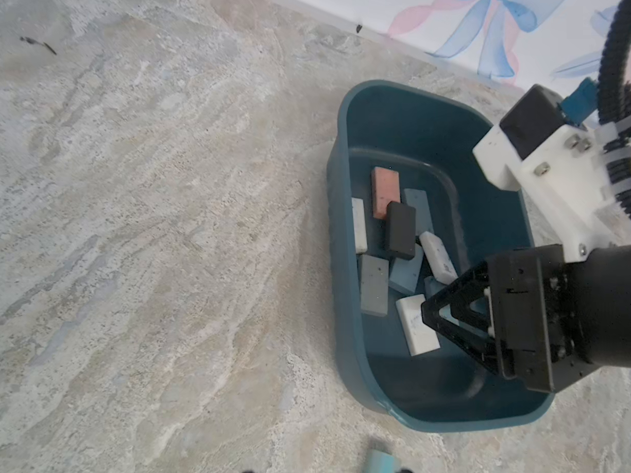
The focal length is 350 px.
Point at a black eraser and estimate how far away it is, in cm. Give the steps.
Pixel: (399, 212)
Opposite edges: (400, 257), (401, 203)
Size in the image = √((401 - 400)² + (257 - 203)²) = 54 px
Real size ≈ 4.7 cm
Depth = focal length × real size / size in the image = 350 × 4.7 / 54 = 30.5 cm
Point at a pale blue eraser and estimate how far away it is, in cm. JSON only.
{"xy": [403, 280], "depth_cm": 28.7}
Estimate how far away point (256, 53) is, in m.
0.319
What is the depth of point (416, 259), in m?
0.299
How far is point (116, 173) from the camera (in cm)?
24.5
